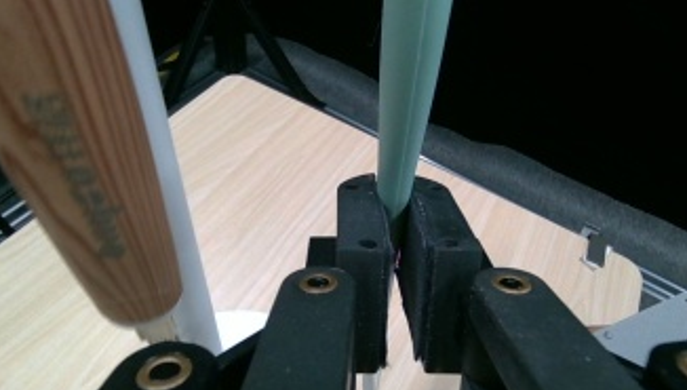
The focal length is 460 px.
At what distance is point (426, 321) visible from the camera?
0.085m

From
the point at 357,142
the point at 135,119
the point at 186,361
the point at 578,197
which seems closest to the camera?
the point at 186,361

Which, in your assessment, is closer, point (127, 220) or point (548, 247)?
point (127, 220)

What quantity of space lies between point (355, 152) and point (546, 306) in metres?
0.536

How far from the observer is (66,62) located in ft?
0.215

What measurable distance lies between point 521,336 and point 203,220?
18.80 inches

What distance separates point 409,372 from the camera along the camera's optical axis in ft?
1.373

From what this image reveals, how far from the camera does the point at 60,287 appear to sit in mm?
438

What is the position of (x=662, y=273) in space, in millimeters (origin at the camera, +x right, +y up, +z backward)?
(862, -210, -1187)

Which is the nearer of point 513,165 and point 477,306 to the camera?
point 477,306

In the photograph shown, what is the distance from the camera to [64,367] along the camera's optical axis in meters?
0.391

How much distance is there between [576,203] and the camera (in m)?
1.272

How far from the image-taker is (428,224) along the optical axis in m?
0.091

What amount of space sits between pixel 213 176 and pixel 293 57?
1.160m

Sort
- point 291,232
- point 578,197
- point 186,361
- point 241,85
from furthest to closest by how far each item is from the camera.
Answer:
1. point 578,197
2. point 241,85
3. point 291,232
4. point 186,361

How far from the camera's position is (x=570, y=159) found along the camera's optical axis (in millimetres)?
1130

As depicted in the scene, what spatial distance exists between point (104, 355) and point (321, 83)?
135.8cm

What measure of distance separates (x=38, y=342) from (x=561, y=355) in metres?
0.468

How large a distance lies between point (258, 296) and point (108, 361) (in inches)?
5.50

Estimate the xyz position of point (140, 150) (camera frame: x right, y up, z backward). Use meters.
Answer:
(-0.035, 0.008, -0.081)

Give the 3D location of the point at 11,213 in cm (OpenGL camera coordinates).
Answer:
(-85.0, -5.0, -119.6)

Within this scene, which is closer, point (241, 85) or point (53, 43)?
point (53, 43)

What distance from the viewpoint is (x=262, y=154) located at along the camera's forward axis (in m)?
0.579
